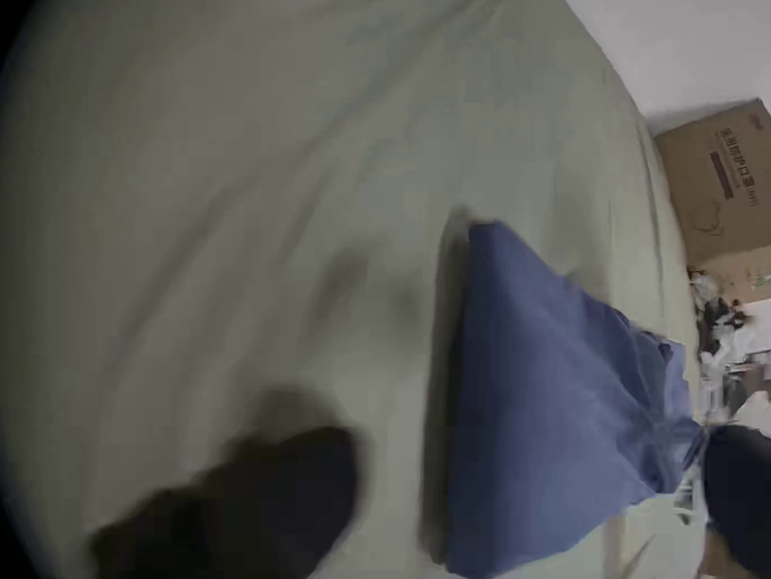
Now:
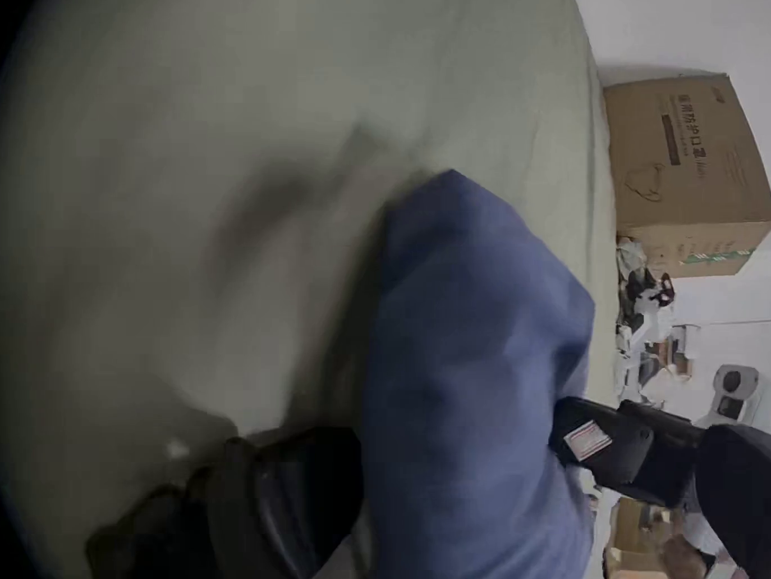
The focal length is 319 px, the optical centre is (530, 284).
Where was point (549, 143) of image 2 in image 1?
[618, 216]
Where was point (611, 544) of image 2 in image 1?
[704, 568]
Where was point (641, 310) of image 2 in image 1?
[717, 336]
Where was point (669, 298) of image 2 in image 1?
[741, 321]
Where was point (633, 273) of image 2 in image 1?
[708, 303]
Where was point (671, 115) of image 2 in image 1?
[719, 152]
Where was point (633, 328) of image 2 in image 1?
[712, 353]
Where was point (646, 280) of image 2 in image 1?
[721, 308]
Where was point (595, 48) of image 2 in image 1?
[639, 103]
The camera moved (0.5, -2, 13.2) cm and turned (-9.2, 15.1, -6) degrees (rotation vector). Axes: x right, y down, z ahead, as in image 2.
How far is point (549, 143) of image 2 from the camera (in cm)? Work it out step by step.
Match in image 1: (618, 216)
Lens distortion: too large to triangulate
Estimated depth: about 26.2 cm
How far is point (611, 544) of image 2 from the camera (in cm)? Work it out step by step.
Match in image 1: (704, 568)
Lens distortion: too large to triangulate
Estimated depth: about 110.5 cm
